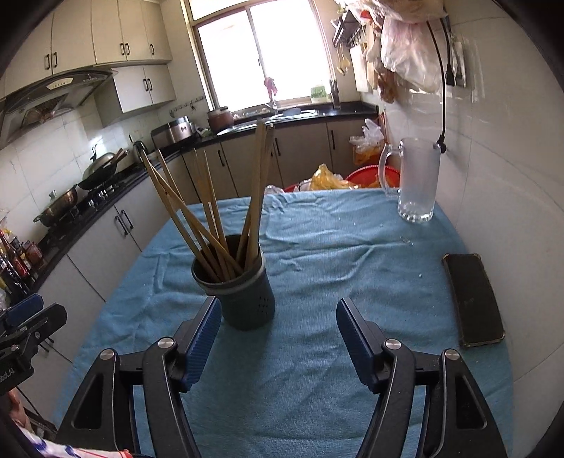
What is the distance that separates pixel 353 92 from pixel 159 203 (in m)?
1.699

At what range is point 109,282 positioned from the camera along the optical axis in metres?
0.862

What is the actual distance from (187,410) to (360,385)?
20.3 centimetres

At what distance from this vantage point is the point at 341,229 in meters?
0.393

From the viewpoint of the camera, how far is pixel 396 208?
411 mm

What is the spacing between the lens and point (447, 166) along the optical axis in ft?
1.498

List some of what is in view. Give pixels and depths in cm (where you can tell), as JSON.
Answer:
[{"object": "glass mug", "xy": [417, 179]}, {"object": "dark holder", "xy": [242, 289], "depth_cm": 21.8}, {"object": "blue-clothed counter", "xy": [317, 253], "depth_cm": 35.5}, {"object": "phone", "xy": [473, 299]}]

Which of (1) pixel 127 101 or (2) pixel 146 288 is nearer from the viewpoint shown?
(2) pixel 146 288

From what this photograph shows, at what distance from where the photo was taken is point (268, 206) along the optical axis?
51.2 cm

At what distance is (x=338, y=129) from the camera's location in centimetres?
119.3

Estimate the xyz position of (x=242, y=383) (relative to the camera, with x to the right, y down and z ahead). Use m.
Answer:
(-0.041, 0.162, 0.211)

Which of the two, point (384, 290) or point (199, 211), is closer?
point (384, 290)

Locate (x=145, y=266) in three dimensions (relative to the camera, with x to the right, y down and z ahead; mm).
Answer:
(-301, 53, 424)

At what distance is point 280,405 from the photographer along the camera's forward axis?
183 mm

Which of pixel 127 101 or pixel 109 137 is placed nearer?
pixel 127 101

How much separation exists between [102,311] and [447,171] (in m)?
0.946

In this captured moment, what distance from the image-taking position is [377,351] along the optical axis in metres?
0.071

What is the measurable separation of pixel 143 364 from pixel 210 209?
0.711ft
